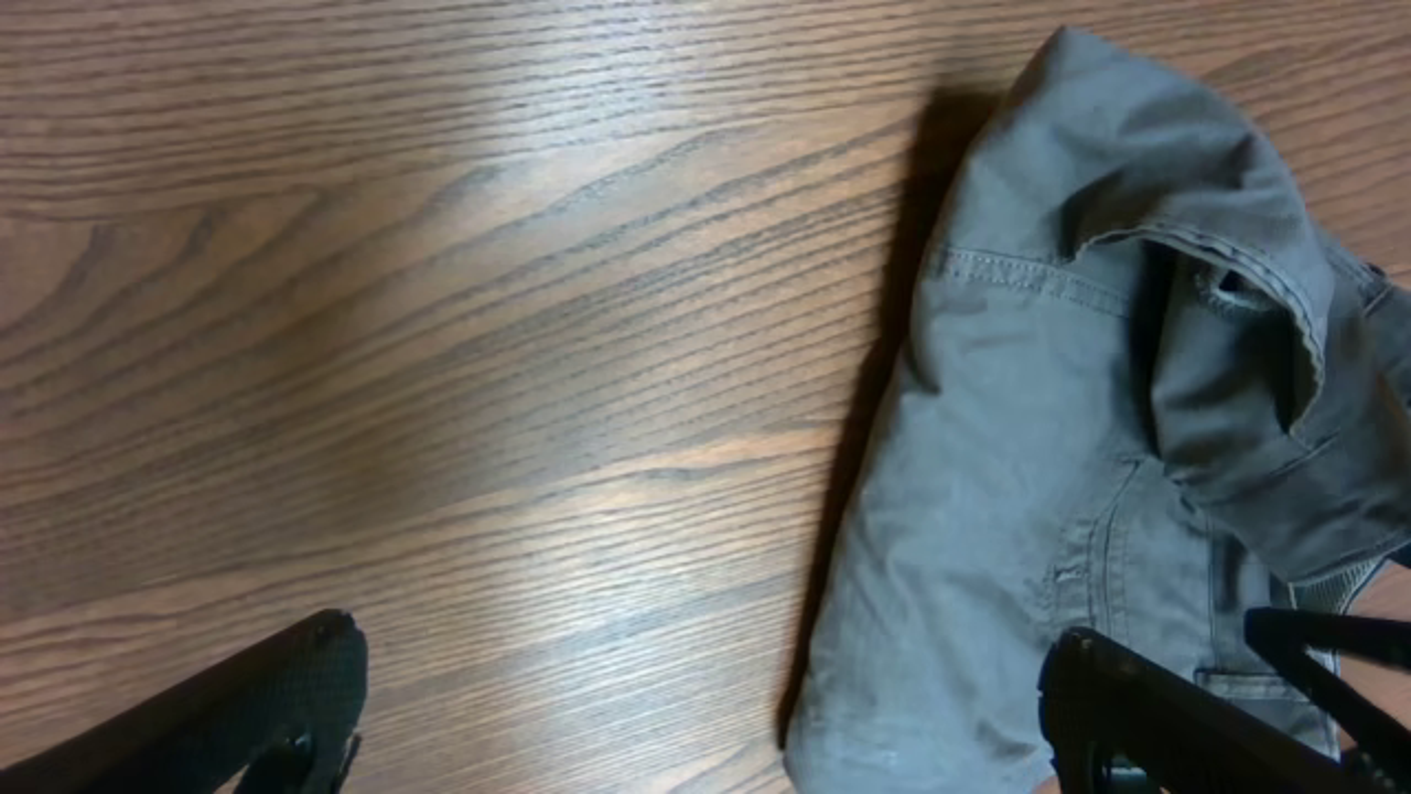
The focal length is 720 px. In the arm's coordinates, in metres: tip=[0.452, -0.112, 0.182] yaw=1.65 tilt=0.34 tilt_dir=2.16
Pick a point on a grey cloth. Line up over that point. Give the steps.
Grey cloth: pixel (1138, 464)
Where the gripper would land: (556, 347)
Offset right in the picture ≈ 0.260 m
Offset up in the picture ≈ -0.061 m
Picture right, in the arm's axes = (cos(yaw), sin(yaw)) = (cos(1.65), sin(1.65)) = (-0.079, 0.997)
Picture up, in the arm's axes = (-sin(yaw), cos(yaw)) = (-0.997, -0.079)
Move = offset right × picture right + offset up × picture up = 0.260 × (-0.079, 0.997) + (-0.061) × (-0.997, -0.079) = (0.040, 0.264) m
Target = tip + move = (0.452, -0.112) + (0.040, 0.264) = (0.492, 0.152) m
Length of the move = √(0.040² + 0.264²) = 0.267 m
Lined up before moving (within 0.02 m)? 0.267 ≥ 0.02, so no
